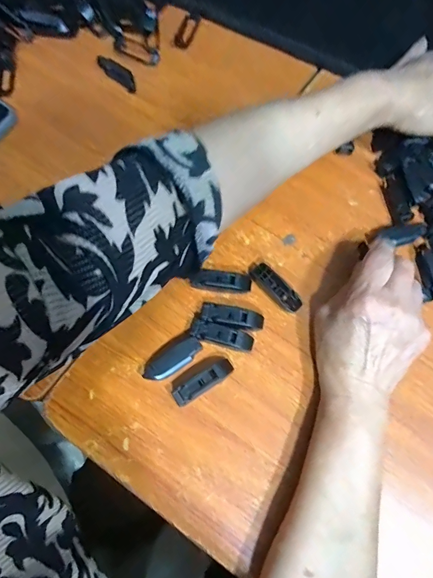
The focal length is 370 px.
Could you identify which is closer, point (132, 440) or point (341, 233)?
point (132, 440)

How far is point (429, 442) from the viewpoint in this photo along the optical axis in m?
0.307

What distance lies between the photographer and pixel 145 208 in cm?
22.6

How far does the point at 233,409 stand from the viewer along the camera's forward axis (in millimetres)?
315

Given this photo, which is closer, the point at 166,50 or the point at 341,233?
the point at 341,233

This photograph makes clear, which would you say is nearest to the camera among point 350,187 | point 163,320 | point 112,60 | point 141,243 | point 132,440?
point 141,243

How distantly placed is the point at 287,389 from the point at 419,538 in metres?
0.160

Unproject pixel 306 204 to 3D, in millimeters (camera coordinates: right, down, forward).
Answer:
(91, -85, 379)

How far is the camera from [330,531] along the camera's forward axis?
23.9 cm

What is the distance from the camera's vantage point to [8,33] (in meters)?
0.456

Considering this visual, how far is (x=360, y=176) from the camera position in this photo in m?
0.391

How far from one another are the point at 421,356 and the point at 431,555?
0.163 meters

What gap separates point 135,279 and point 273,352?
0.161 m

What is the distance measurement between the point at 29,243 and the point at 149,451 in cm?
20.2

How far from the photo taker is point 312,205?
0.379 metres

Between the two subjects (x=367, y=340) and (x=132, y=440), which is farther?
(x=132, y=440)

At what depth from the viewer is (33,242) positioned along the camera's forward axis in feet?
0.599

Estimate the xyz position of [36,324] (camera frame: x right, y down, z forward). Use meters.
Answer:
(-0.085, 0.017, 0.179)

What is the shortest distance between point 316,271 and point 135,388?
0.657 ft

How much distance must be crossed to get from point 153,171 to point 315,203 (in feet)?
0.666

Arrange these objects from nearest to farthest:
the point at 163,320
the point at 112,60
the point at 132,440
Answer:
the point at 132,440, the point at 163,320, the point at 112,60

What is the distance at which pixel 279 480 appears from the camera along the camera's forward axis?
0.295 meters

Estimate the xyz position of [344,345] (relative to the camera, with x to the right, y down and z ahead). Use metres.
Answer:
(0.101, 0.045, 0.284)
